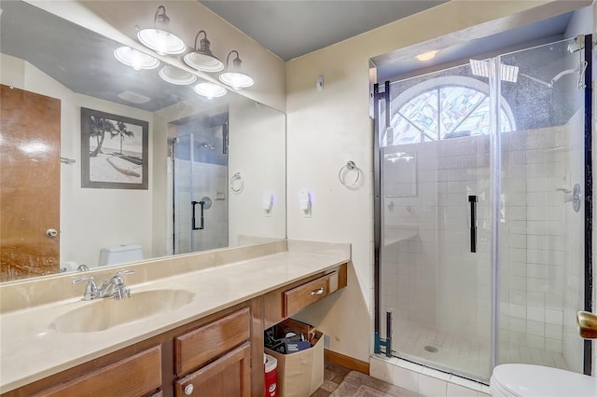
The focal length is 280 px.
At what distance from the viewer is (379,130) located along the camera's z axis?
6.68 ft

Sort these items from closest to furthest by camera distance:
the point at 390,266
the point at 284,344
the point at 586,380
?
the point at 586,380
the point at 284,344
the point at 390,266

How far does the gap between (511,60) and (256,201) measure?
2.07m

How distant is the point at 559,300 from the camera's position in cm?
194

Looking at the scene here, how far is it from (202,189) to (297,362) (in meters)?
1.20

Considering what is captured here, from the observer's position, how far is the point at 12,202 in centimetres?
111

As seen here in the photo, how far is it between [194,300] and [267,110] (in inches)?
62.9

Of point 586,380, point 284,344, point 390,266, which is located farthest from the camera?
point 390,266

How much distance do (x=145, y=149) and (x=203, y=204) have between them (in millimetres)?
484

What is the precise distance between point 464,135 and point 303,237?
148cm

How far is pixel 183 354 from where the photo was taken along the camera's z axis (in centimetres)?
96

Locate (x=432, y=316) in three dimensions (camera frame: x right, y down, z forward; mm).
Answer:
(1122, 989, 2352)

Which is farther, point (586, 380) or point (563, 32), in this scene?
point (563, 32)

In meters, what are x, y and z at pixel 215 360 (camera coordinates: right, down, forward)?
(-0.32, 0.63, 1.09)

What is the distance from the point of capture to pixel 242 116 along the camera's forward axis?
2086 mm

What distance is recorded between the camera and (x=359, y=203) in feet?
6.60

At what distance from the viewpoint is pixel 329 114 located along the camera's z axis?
2.15 metres

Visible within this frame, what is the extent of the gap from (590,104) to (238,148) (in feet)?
6.88

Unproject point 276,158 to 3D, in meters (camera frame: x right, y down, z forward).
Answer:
(-0.18, -0.33, 2.35)

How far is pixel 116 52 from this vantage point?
1372 mm

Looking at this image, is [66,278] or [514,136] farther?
[514,136]

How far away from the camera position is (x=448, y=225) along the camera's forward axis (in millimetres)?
2285

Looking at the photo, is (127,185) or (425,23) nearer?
(127,185)
